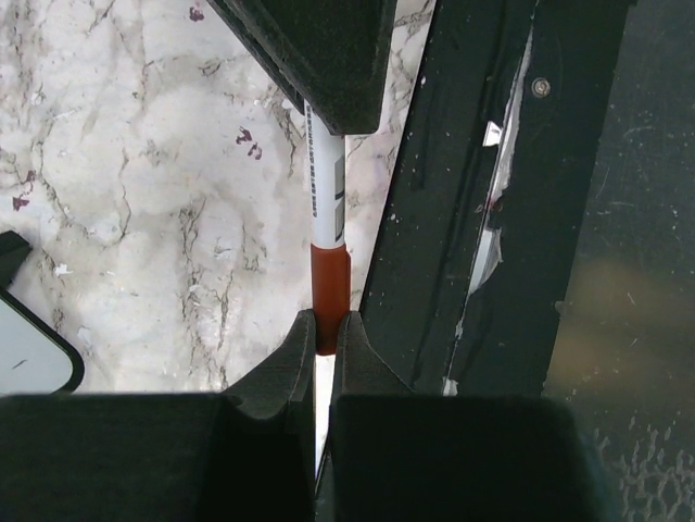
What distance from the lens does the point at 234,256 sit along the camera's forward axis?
0.255 meters

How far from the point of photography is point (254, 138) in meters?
0.256

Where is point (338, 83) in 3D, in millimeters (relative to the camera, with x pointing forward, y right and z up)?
(95, -3, 41)

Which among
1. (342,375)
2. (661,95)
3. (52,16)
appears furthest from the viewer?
(661,95)

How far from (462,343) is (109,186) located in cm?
23.2

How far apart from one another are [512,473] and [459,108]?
26.9 centimetres

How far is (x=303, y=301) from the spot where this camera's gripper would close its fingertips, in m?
0.112

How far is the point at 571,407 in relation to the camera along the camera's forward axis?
26.8 centimetres

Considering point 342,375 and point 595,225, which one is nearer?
point 342,375

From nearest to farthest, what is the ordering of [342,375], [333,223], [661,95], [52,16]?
[342,375] < [333,223] < [52,16] < [661,95]

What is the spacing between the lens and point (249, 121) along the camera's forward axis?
0.256 m

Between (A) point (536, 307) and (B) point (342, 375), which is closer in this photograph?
(B) point (342, 375)

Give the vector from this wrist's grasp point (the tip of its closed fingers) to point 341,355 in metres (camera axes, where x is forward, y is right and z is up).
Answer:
(-0.047, 0.004, -0.003)

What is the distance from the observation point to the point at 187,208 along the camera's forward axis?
0.253 meters

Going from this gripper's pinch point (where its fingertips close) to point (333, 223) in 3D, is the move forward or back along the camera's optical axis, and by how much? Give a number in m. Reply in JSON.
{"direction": "back", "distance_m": 0.026}

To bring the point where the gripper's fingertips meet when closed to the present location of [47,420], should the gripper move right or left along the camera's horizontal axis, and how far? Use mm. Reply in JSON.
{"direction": "left", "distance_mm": 17}

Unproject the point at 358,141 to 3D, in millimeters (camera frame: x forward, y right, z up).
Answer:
(262, 5, 76)

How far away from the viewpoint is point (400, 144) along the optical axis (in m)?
0.264

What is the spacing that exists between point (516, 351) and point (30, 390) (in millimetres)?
264

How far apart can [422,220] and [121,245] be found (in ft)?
0.597

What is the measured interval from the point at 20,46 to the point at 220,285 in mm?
181

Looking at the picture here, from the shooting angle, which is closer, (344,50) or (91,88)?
(344,50)

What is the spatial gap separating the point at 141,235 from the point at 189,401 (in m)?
0.245

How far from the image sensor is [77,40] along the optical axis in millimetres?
248

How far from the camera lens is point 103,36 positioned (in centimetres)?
25.0

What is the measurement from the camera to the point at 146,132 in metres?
0.251

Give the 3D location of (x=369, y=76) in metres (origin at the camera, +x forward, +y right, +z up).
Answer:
(0.098, 0.004, 0.044)
